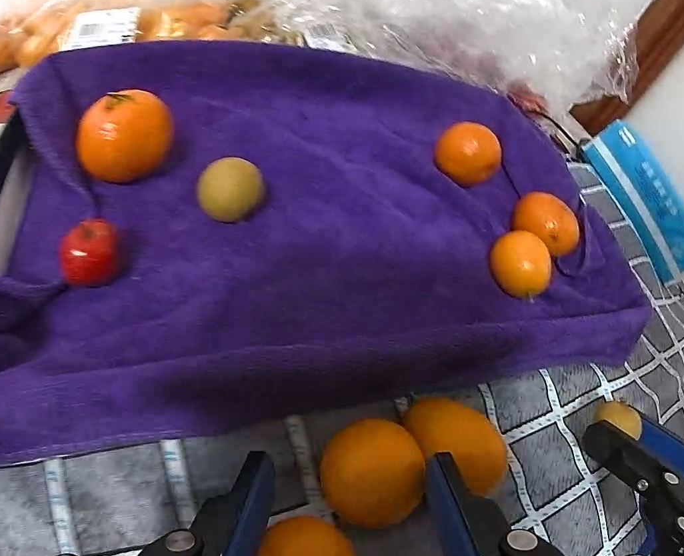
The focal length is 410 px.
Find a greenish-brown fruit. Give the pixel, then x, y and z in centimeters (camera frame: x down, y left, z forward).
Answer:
(230, 189), at (-3.6, 4.3, 15.5)

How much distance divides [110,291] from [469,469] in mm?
141

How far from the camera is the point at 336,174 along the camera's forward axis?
199 mm

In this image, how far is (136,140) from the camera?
15.0cm

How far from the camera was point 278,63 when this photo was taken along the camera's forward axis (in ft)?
0.739

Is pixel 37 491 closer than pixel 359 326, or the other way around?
pixel 37 491

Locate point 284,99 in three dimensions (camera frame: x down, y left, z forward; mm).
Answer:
(-112, 35, 236)

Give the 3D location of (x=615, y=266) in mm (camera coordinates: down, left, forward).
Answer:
(-15, -168, 215)

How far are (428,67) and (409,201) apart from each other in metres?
0.163

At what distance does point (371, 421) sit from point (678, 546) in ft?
0.384

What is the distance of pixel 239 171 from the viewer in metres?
0.157

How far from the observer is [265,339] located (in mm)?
141

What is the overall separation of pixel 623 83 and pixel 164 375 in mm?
533

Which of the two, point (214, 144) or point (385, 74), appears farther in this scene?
point (385, 74)

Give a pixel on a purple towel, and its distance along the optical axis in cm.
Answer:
(289, 268), 16.3 cm

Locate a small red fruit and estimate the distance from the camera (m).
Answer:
(89, 251), 0.122 m

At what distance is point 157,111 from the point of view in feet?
0.505

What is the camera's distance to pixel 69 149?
153 mm

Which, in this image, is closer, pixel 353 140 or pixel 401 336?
pixel 401 336

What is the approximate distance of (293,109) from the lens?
0.778 ft
